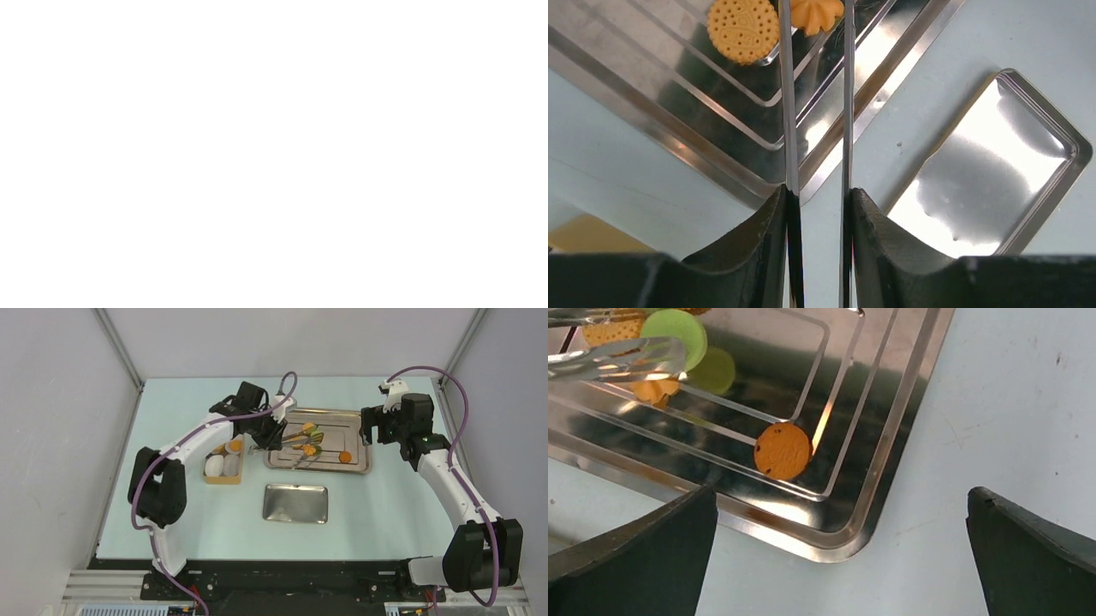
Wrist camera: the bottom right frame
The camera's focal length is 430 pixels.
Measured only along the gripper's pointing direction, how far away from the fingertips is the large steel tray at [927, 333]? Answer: 20.1cm
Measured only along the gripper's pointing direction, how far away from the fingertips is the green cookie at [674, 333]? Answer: 17.7cm
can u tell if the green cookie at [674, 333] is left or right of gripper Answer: left
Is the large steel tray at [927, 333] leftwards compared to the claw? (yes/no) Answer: no
